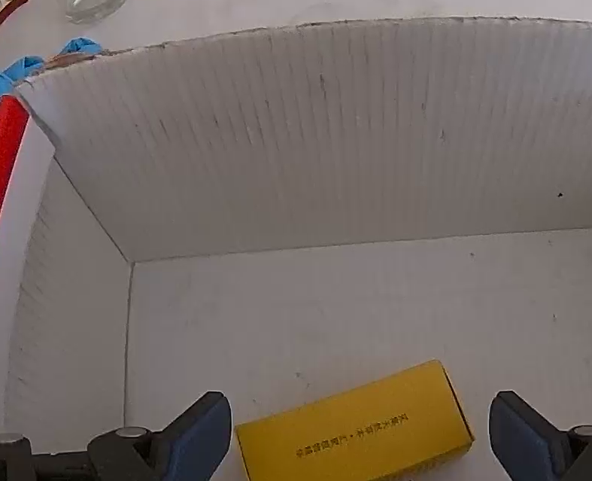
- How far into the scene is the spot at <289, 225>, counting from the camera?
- It's about 8.6 inches away.
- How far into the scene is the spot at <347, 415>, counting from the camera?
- It's about 6.5 inches away.
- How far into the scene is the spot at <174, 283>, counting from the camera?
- It's about 9.1 inches away.
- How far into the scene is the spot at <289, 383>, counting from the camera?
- It's about 8.1 inches away.
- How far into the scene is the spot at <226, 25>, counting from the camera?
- It's about 12.4 inches away.
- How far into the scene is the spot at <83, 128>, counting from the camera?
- It's about 6.7 inches away.
